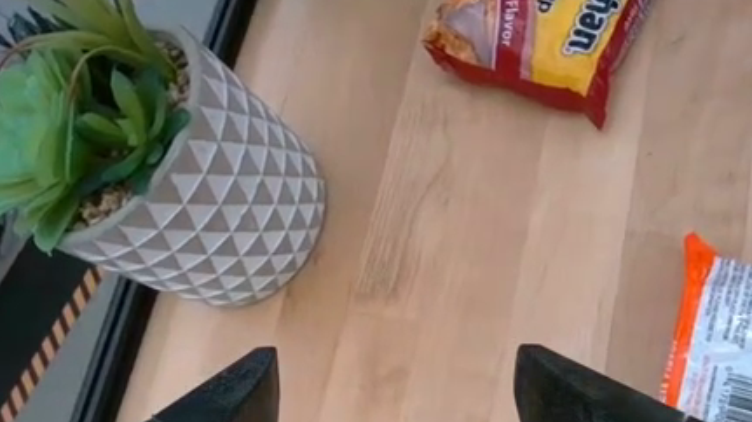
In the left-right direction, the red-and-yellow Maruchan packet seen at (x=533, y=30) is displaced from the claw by 8.1 centimeters to the right.
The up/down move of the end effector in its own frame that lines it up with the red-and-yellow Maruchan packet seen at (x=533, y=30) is 7.7 centimeters up.
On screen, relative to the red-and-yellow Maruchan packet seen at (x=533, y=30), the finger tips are lower.
